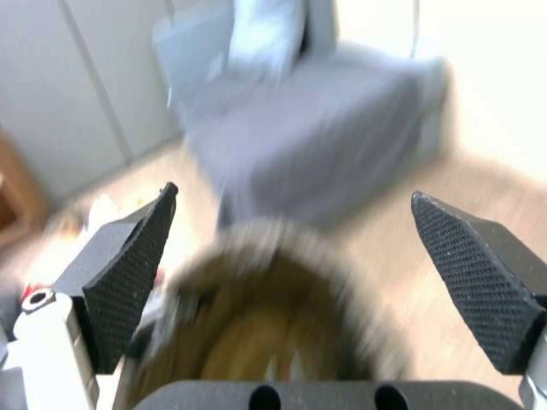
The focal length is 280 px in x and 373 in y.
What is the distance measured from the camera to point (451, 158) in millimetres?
1010

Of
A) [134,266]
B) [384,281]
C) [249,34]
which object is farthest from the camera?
[249,34]

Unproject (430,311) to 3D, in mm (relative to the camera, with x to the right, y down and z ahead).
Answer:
(360, 181, 648)

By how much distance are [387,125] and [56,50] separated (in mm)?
1601

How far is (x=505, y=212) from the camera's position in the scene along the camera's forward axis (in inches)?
30.62

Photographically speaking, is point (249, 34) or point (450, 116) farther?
point (249, 34)

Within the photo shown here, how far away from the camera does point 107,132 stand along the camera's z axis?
1.628 metres

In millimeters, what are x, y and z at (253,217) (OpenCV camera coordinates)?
(-55, 20, 698)

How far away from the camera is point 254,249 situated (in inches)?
11.61

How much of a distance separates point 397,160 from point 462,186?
0.218m

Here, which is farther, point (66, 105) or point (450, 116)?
point (66, 105)

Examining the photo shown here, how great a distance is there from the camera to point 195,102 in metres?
1.317

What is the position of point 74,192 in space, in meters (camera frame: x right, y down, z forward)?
(-1.177, -0.064, 1.629)

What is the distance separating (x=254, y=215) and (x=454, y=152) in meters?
0.801

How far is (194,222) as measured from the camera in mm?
1228

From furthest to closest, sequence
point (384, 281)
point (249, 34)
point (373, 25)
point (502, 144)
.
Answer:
point (249, 34) > point (373, 25) > point (502, 144) > point (384, 281)

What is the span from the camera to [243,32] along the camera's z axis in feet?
4.581

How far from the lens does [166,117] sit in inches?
69.05

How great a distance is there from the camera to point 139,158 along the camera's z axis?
1.767m

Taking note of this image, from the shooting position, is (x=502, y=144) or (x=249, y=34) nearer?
(x=502, y=144)

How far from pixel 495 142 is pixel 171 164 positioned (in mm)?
1600

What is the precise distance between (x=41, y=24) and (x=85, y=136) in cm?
43.8

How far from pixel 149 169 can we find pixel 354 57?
133.5cm
